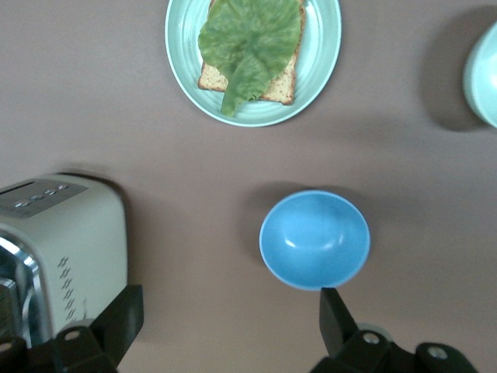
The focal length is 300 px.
Looking at the pale-green plate @ [187, 15] and the lettuce leaf, the one lying farther from the gripper's fingertips is the pale-green plate.
Toward the pale-green plate @ [187, 15], the blue bowl @ [314, 241] must move in the image in this vertical direction: up.
For the blue bowl @ [314, 241] to get to the pale-green plate @ [187, 15], it must be dragged across the image to the left.
